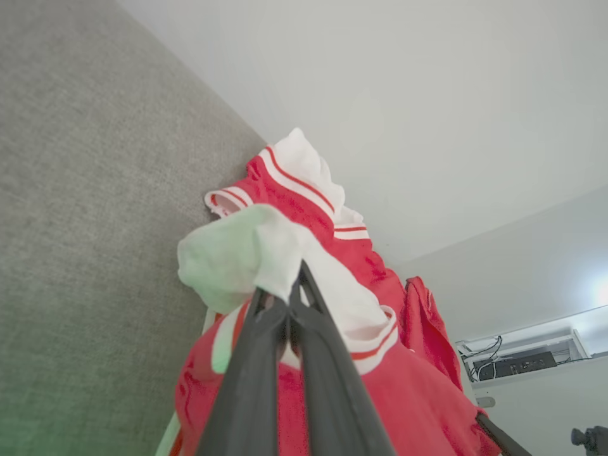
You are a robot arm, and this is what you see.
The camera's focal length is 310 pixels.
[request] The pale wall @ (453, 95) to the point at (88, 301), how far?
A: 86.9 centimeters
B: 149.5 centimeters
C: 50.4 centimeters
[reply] C
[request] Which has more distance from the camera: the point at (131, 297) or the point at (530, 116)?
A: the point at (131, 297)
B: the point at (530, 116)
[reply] B
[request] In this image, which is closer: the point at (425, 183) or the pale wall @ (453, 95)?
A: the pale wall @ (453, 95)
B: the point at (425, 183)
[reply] A
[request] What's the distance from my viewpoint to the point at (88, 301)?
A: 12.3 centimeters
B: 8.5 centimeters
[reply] A
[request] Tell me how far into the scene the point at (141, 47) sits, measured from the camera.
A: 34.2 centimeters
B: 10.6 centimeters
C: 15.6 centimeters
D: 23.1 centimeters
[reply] D
